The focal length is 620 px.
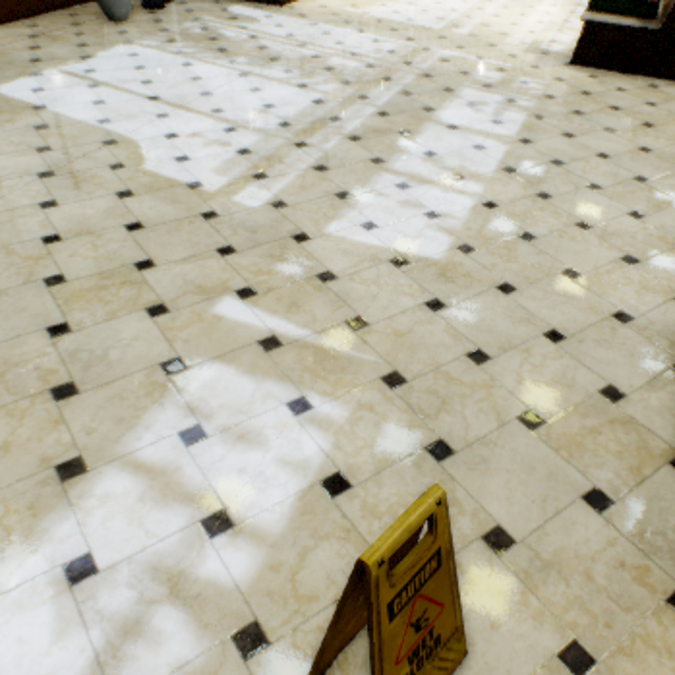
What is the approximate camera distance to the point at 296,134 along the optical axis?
4.98m

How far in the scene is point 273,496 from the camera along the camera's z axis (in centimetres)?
230

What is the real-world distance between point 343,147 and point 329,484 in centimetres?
318

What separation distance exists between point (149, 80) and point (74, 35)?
1.76m

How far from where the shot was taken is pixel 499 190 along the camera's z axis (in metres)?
4.27

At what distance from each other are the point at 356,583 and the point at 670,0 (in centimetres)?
762

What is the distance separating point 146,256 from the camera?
3567 mm

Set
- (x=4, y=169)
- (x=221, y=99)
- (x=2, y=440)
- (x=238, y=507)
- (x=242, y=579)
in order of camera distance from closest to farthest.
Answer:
(x=242, y=579), (x=238, y=507), (x=2, y=440), (x=4, y=169), (x=221, y=99)

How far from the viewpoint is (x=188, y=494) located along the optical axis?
2312 millimetres

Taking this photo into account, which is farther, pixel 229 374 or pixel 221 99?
pixel 221 99

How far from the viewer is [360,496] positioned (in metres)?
2.29

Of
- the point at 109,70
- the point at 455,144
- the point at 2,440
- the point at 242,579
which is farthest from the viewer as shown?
the point at 109,70

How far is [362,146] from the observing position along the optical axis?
15.8 feet

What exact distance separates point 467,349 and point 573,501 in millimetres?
927

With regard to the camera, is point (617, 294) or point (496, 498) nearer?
point (496, 498)

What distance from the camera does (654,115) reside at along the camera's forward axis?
5535 millimetres

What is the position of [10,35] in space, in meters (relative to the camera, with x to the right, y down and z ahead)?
(-3.38, -3.16, 6.90)

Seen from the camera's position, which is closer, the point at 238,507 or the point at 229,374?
the point at 238,507

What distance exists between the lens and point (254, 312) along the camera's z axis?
316cm

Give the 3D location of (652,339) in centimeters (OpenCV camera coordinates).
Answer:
(160, 1, 299)

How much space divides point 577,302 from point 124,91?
4.41m

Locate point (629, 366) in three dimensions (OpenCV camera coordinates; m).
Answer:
(1.40, 0.14, 2.83)

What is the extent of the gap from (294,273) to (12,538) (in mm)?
1831
